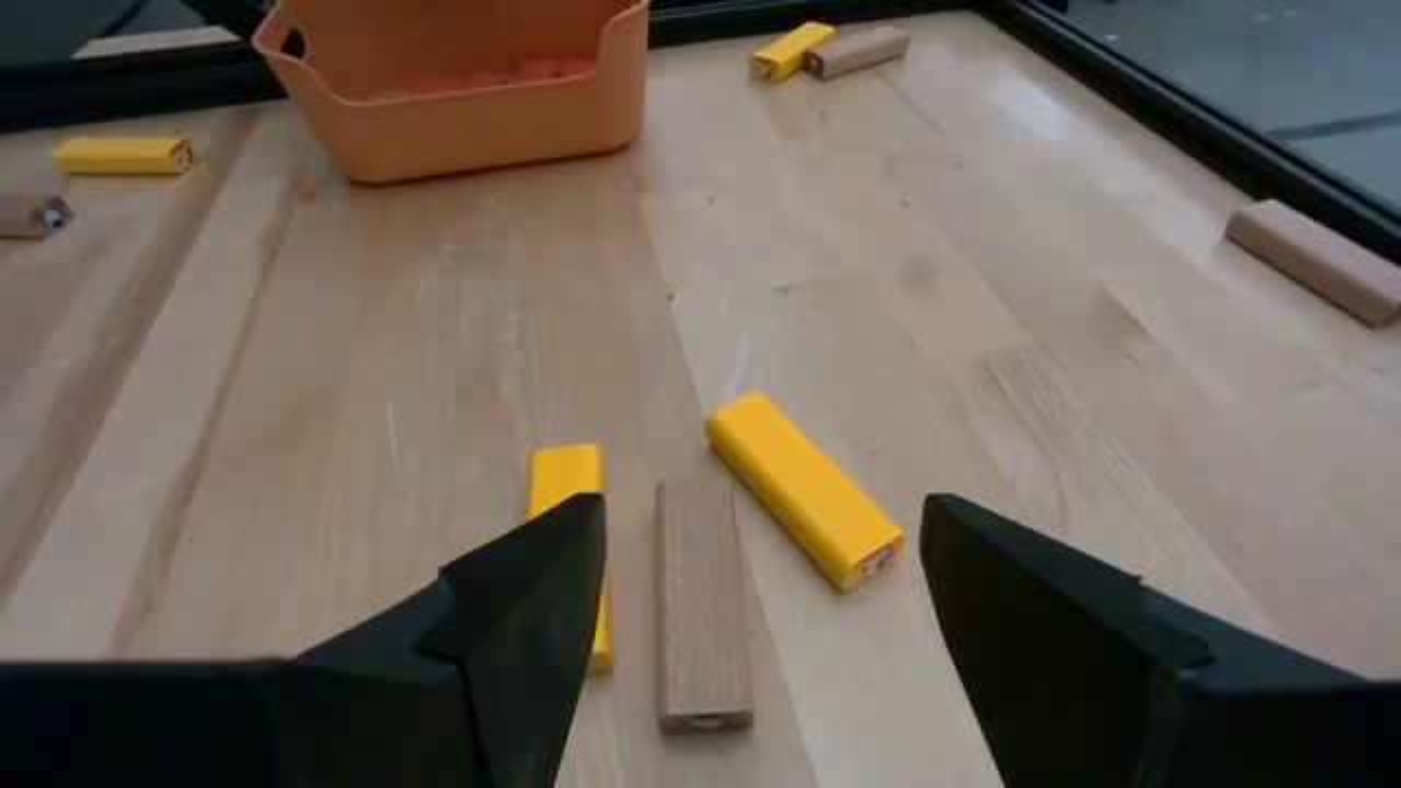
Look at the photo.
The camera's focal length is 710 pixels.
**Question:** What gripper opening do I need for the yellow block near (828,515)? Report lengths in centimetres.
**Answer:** 2.5

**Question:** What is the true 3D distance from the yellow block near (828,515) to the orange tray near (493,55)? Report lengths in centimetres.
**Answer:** 41.1

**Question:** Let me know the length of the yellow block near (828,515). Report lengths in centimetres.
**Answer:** 7.5

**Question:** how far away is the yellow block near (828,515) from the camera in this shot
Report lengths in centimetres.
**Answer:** 21.6

